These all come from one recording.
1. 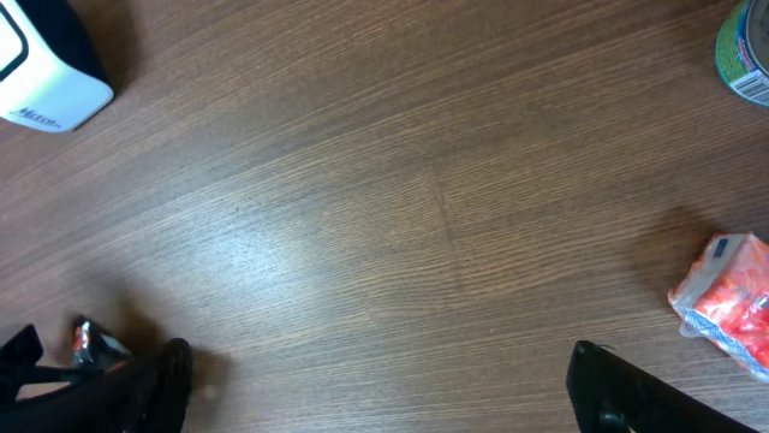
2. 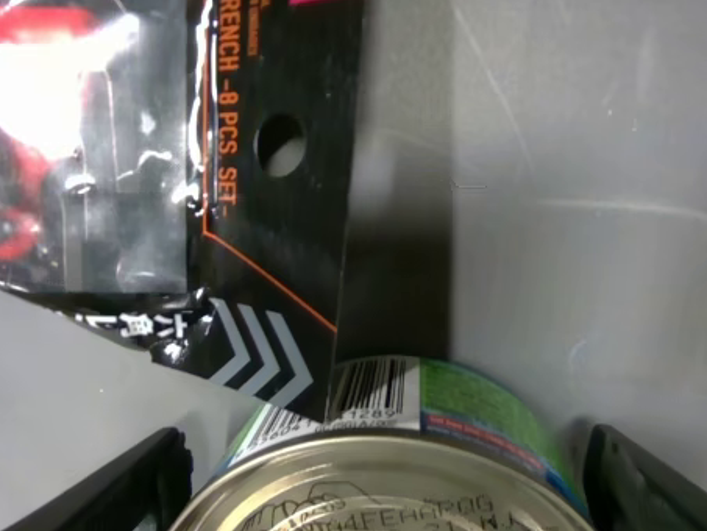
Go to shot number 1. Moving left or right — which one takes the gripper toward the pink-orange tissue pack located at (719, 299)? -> right
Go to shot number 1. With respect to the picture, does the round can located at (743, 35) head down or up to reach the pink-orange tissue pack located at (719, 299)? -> down
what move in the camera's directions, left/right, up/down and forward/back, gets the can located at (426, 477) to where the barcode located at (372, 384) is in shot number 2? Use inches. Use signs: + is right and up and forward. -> [-0.3, +0.4, +0.6]
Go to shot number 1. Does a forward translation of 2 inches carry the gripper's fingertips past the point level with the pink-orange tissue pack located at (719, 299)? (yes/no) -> No.
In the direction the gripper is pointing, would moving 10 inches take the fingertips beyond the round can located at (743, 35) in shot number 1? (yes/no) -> Yes.
